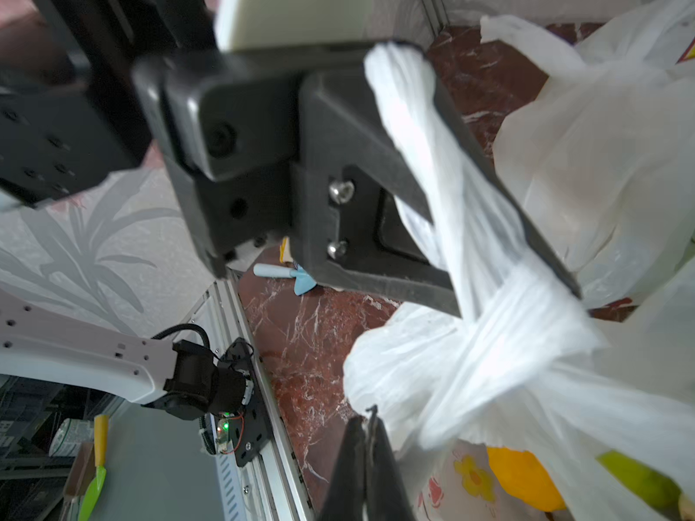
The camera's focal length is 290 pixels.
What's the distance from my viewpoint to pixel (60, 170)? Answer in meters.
0.142 m

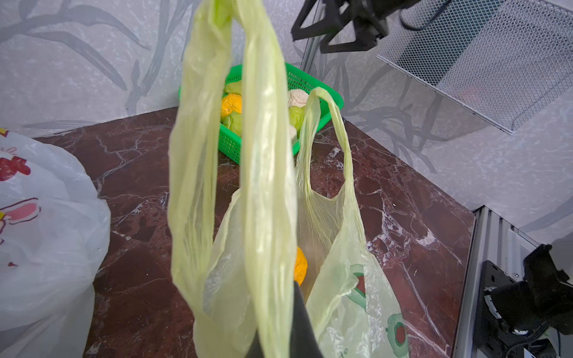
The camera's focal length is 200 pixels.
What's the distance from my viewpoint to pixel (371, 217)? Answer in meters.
0.446 m

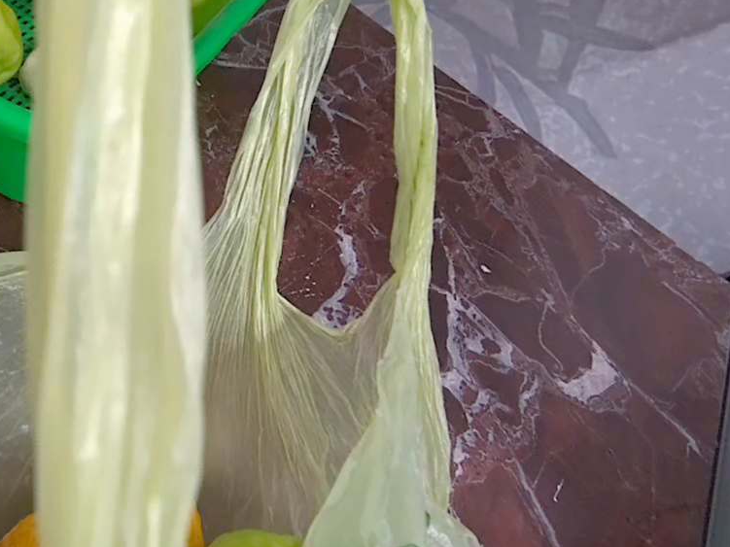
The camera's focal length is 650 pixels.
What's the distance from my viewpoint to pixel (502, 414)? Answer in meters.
0.464 m

